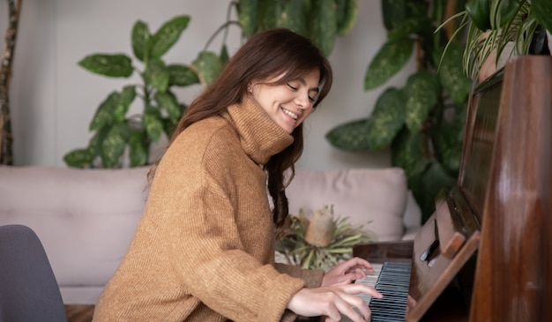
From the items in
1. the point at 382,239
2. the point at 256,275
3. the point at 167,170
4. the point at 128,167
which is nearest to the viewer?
the point at 256,275

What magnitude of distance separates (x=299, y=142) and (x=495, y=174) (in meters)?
1.04

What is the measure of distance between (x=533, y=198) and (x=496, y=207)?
0.05m

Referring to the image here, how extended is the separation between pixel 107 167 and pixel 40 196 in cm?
56

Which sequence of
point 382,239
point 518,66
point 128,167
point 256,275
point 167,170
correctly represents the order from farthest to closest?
point 128,167
point 382,239
point 167,170
point 256,275
point 518,66

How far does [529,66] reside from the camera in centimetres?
100

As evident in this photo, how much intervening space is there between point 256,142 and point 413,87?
7.04 feet

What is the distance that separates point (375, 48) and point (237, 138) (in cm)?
287

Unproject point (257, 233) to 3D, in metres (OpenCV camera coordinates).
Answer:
(-0.04, 0.16, 1.62)

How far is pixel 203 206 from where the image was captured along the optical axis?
1.37m

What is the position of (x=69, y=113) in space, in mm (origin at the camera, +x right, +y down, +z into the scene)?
(-1238, -285, 4477)

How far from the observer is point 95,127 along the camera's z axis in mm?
3764

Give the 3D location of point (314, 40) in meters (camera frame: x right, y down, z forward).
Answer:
(0.19, -0.61, 3.76)

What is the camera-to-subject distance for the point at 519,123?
0.99 m

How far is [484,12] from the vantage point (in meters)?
1.27

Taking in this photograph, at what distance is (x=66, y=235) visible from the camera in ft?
10.5

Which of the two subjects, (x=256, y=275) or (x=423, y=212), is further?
(x=423, y=212)

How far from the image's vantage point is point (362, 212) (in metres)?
3.20

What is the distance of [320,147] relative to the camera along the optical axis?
177 inches

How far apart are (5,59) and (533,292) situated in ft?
11.1

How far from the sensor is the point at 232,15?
443cm

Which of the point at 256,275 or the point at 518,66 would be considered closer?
the point at 518,66

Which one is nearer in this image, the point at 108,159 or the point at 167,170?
the point at 167,170
